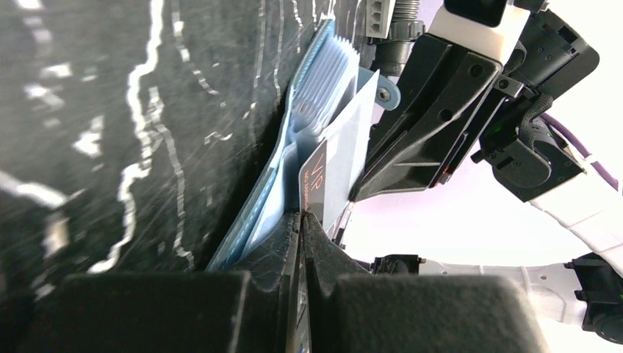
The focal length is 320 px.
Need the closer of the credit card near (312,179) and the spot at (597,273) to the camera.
The credit card near (312,179)
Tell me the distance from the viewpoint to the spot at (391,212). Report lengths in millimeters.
778 millimeters
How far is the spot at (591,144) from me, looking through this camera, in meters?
0.605 meters
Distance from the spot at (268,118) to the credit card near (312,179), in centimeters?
3.2 centimeters
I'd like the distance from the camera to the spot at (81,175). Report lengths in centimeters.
5.0 centimeters
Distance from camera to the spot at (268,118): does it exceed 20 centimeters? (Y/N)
N
